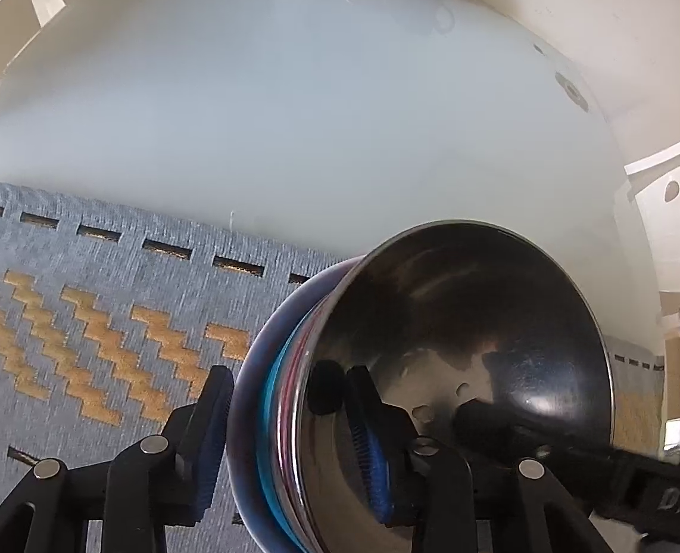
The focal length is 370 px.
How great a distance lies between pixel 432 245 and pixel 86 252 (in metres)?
0.164

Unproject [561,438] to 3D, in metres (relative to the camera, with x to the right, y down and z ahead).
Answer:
(0.082, 0.056, 0.105)

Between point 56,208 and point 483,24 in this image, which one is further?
point 483,24

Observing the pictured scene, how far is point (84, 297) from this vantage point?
14.9cm

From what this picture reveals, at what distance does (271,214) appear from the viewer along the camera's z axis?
7.92 inches

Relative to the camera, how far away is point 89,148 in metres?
0.174

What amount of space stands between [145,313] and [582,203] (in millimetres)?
422

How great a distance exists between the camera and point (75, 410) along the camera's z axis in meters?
0.131

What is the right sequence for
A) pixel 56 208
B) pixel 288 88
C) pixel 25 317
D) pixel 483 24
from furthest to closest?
pixel 483 24 > pixel 288 88 > pixel 56 208 > pixel 25 317

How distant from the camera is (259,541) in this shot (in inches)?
3.55

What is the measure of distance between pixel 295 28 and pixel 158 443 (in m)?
0.334

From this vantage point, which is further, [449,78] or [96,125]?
[449,78]

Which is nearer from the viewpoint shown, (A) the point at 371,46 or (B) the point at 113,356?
(B) the point at 113,356

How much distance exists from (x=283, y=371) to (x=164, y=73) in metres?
0.233

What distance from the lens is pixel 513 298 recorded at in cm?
13.2

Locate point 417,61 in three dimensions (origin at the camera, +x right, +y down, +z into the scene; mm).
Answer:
(84, -212, 316)

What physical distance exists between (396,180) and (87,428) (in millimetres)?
235

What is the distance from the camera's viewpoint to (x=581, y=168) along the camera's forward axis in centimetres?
37.2

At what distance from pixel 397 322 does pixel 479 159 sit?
0.219 metres

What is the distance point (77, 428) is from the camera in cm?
12.8

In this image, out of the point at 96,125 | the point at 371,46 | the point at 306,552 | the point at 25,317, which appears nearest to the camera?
the point at 306,552

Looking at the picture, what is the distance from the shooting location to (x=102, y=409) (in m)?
0.136

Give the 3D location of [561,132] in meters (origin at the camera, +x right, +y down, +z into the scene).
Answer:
(0.294, -0.182, 0.387)
